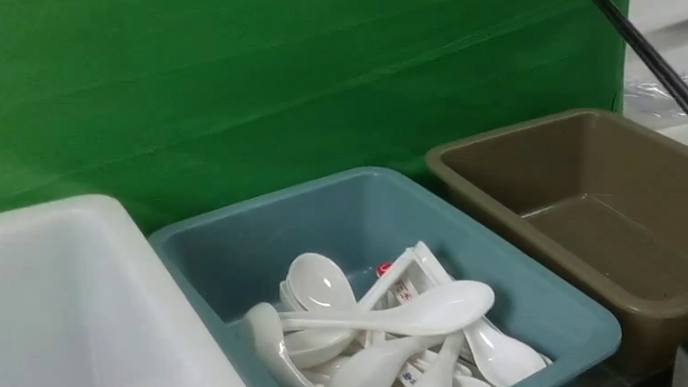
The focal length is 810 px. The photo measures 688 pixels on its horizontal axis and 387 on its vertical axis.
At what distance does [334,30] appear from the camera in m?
0.670

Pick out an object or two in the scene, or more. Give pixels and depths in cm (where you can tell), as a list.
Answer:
- chopsticks (665, 82)
- brown tub (620, 226): 79.3 cm

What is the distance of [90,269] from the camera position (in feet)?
1.887

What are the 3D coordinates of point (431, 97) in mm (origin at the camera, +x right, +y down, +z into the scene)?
(81, -90, 756)

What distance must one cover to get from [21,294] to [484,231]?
330 mm

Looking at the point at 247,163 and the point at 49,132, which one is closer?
the point at 49,132

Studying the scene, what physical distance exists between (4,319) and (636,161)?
0.570 m

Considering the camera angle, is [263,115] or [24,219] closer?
[24,219]

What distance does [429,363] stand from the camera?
0.573 m

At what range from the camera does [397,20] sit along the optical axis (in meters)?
0.698

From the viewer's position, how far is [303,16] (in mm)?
651

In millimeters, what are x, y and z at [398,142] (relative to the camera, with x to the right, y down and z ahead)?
(50, -48, 758)

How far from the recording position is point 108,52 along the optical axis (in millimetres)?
585

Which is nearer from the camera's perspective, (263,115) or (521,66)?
(263,115)

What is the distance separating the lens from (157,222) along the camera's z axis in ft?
2.168

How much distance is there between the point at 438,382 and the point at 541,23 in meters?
0.412

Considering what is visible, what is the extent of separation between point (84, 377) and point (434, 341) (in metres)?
0.258

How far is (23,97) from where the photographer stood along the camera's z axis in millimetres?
569
